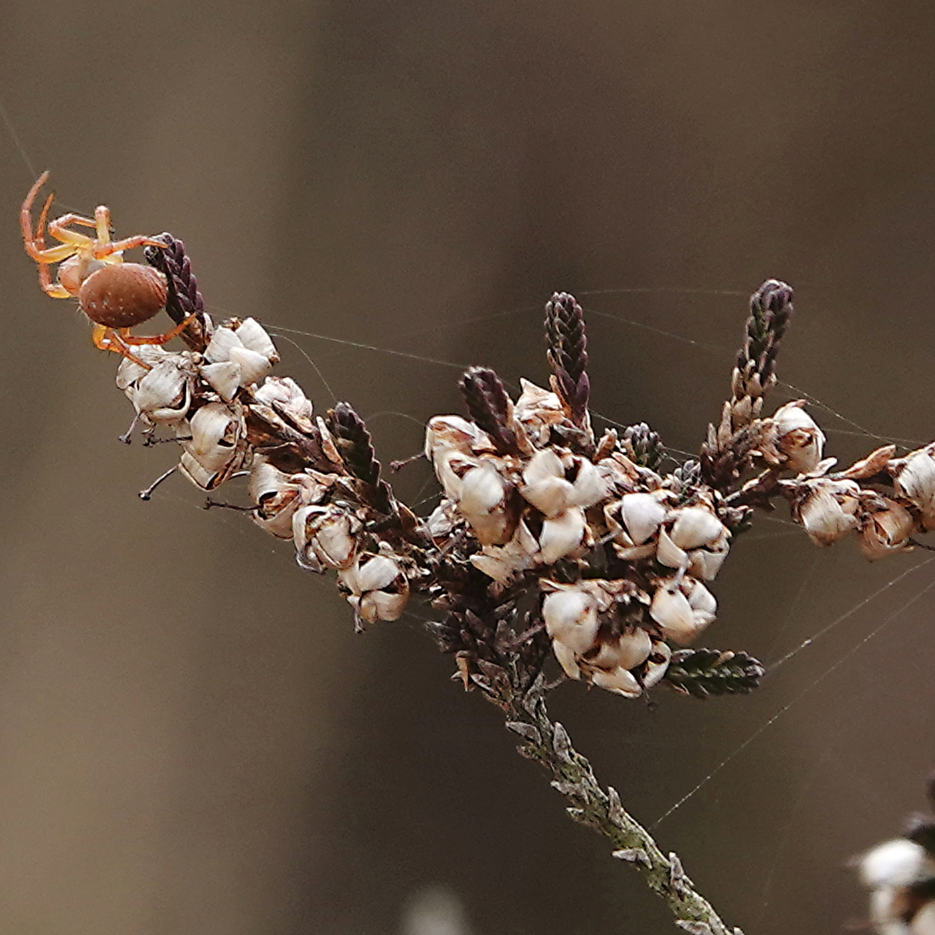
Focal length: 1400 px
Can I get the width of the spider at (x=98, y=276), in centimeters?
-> 0.6 cm
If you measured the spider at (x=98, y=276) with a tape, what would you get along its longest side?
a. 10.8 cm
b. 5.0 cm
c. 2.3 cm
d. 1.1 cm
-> d. 1.1 cm
